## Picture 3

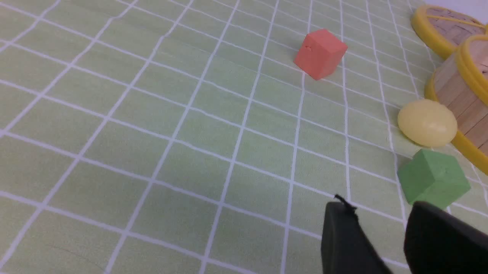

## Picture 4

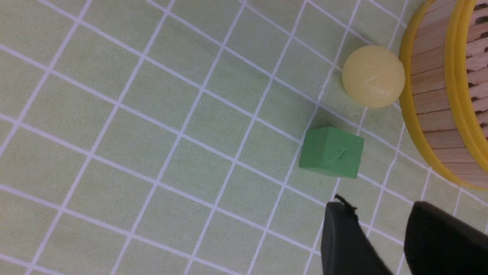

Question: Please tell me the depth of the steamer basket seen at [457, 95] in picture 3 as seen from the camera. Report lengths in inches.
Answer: 14.6 inches

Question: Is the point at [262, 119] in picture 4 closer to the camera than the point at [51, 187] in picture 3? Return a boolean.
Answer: false

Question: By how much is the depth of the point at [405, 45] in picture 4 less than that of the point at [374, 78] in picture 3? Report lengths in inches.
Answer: 3.2 inches

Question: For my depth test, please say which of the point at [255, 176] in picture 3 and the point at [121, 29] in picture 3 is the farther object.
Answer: the point at [121, 29] in picture 3

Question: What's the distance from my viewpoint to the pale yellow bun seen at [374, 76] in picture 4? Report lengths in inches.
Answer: 11.4 inches

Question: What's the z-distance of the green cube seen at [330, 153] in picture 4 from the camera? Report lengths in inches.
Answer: 10.5 inches

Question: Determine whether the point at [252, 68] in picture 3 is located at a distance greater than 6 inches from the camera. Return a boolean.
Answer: true

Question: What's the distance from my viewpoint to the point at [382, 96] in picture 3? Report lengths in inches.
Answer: 15.6 inches

